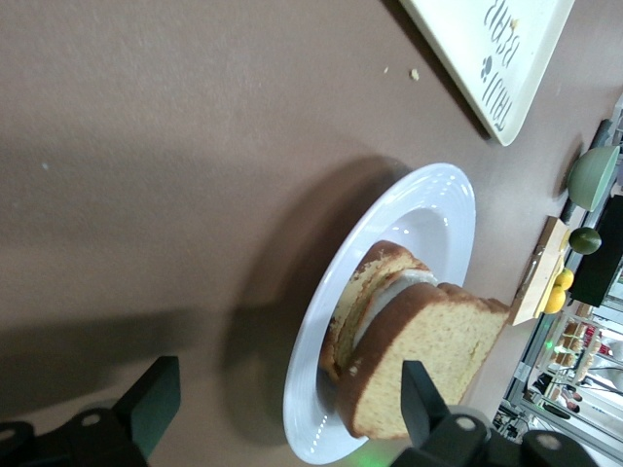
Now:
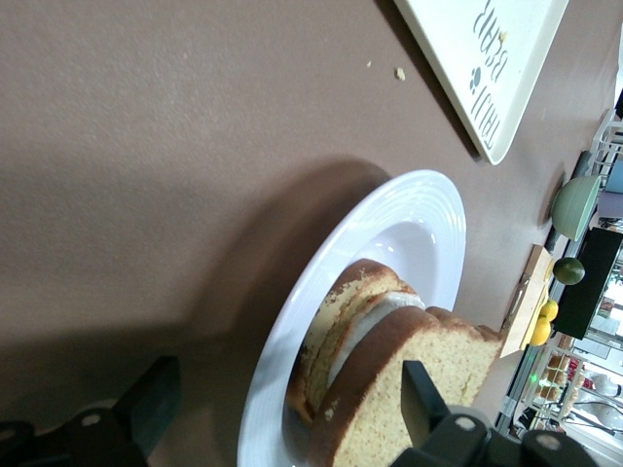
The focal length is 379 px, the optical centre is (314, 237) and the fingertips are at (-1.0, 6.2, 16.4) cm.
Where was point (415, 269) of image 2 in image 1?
[428, 247]
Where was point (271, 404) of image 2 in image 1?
[308, 368]
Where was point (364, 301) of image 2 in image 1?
[383, 278]
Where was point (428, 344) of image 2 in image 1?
[438, 315]
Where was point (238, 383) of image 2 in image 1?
[283, 345]
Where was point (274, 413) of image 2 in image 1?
[310, 375]
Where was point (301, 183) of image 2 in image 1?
[328, 179]
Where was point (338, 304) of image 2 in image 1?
[360, 281]
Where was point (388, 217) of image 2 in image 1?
[405, 206]
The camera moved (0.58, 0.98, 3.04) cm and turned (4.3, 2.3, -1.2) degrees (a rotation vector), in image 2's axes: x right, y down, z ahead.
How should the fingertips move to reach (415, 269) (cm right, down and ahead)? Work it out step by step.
In image 1: (428, 247)
Lens distortion: small, but the shift is too small to rely on once the turn is undone
Depth ≈ 26.6 cm
Right of the camera = (x − centre x) × depth / focal length = (415 − 314) × 26.6 / 379 = 7.1 cm
Down from the camera = (y − centre y) × depth / focal length = (269 − 237) × 26.6 / 379 = 2.2 cm
Offset = (right, down, depth) − fingertips = (7.1, 2.2, 26.6) − (-1.0, 6.2, 16.4) = (8.1, -4.0, 10.2) cm
If I closed now, would that point be between the fingertips? no
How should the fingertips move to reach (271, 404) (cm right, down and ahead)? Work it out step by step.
In image 1: (308, 368)
Lens distortion: small
Without the rotation = (308, 368) rotated by (-4.3, -2.3, 1.2) degrees = (289, 401)
Parallax in x = 289 − 271 = 18 px
Pixels from centre = 289 − 314 = -25 px
Depth = (focal length × move right − pixels from centre × move ahead) / parallax = (379 × 0.58 − (-25) × 3.04) / 18 = (219.82 − (-76)) / 18 = 295.82 / 18 = 16.4 cm
Right of the camera = (x − centre x) × depth / focal length = (271 − 314) × 16.4 / 379 = -1.9 cm
Down from the camera = (y − centre y) × depth / focal length = (404 − 237) × 16.4 / 379 = 7.2 cm
Offset = (right, down, depth) − fingertips = (-1.9, 7.2, 16.4) − (-1.0, 6.2, 16.4) = (-0.9, 1.0, 0.0) cm
If I closed now, would that point be between the fingertips? maybe
